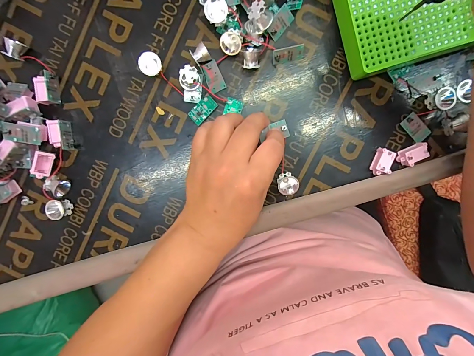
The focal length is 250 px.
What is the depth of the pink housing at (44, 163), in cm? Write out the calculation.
Endpoints: (46, 152), (37, 179)
True size ≈ 3.2 cm
Apparent size = √((46 - 37)² + (179 - 152)²) = 28 px
Distance from the camera = focal length · true size / apparent size = 250 · 3.2 / 28 = 28.6 cm
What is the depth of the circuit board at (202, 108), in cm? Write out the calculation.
Endpoints: (213, 99), (192, 121)
True size ≈ 3.5 cm
Apparent size = √((213 - 192)² + (121 - 99)²) = 30 px
Distance from the camera = focal length · true size / apparent size = 250 · 3.5 / 30 = 29.2 cm
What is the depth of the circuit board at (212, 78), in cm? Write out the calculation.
Endpoints: (206, 62), (219, 91)
True size ≈ 3.6 cm
Apparent size = √((219 - 206)² + (91 - 62)²) = 32 px
Distance from the camera = focal length · true size / apparent size = 250 · 3.6 / 32 = 28.1 cm
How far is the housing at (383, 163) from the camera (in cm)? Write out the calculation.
Endpoints: (384, 148), (376, 175)
True size ≈ 3.3 cm
Apparent size = √((384 - 376)² + (175 - 148)²) = 28 px
Distance from the camera = focal length · true size / apparent size = 250 · 3.3 / 28 = 29.5 cm
